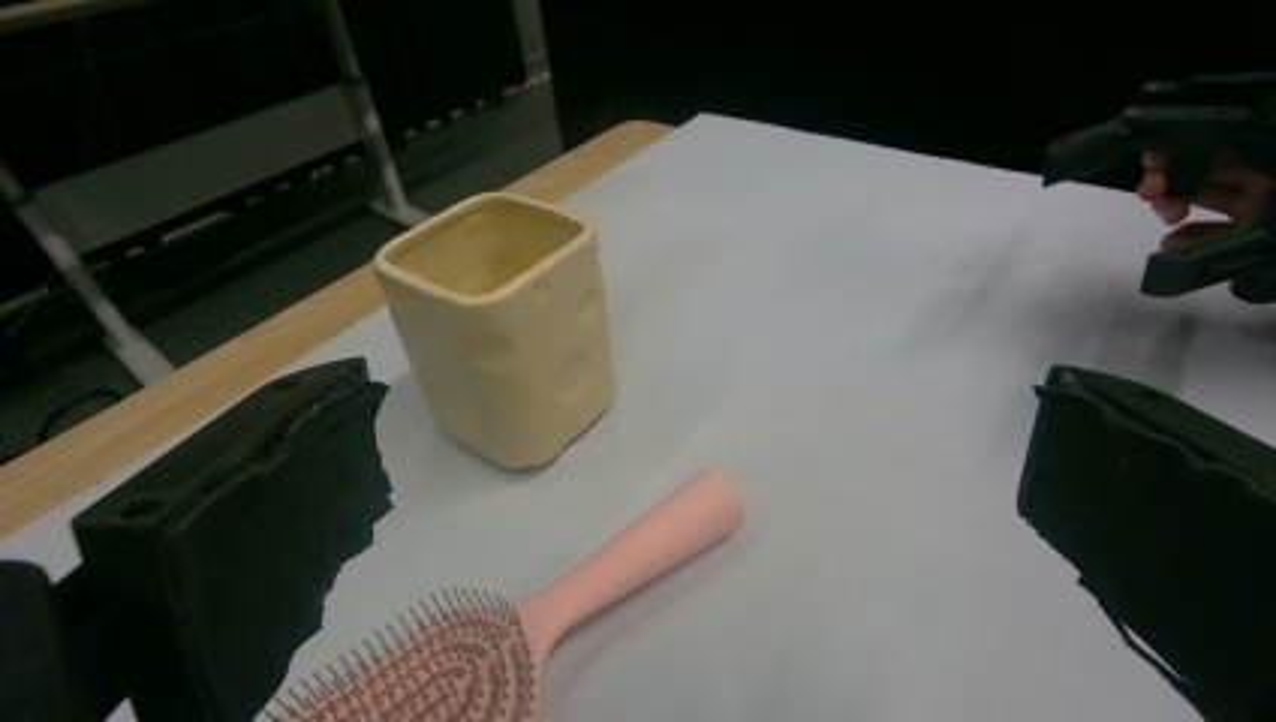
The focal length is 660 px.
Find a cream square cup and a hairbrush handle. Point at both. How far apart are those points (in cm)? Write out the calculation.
Cream square cup: pixel (489, 377), depth ≈ 28.7 cm
Hairbrush handle: pixel (693, 518), depth ≈ 27.8 cm
Gap in the image plane ≈ 10.7 cm
Depth gap = 28.7 - 27.8 = 0.9 cm
Distance = √(gap in the image plane² + depth gap²) = √(10.7² + 0.9²) = 10.7 cm
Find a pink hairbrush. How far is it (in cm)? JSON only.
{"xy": [449, 669], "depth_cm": 23.8}
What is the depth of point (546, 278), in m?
0.28
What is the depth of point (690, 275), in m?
0.47
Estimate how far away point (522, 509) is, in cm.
32.1
